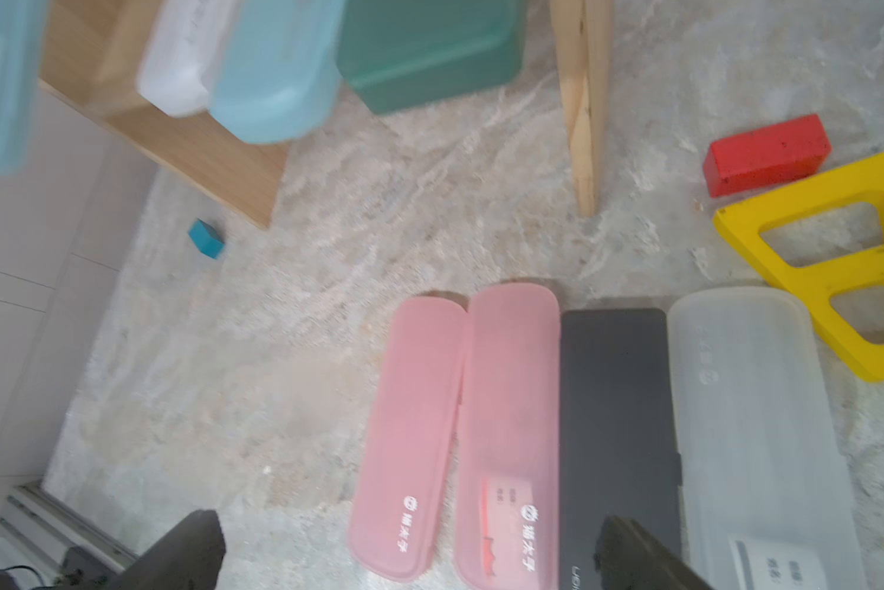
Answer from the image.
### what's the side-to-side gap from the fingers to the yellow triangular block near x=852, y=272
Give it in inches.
I need to move sideways to line up with the yellow triangular block near x=852, y=272, and the move is 10.8 in right.

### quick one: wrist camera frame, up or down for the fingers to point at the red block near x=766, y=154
The gripper, to aim squarely at the red block near x=766, y=154, must move in the image up.

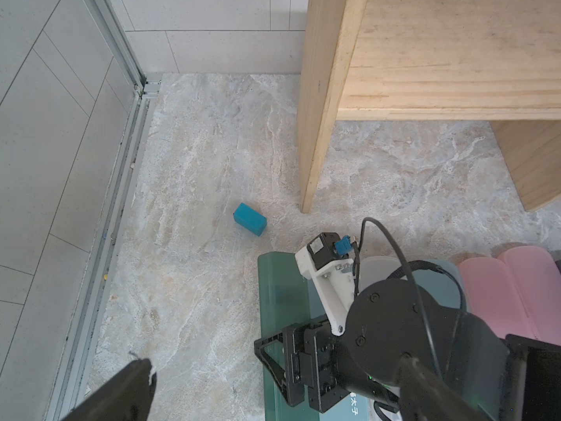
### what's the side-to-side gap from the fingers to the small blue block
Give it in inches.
I need to move sideways to line up with the small blue block, and the move is 1.6 in left.

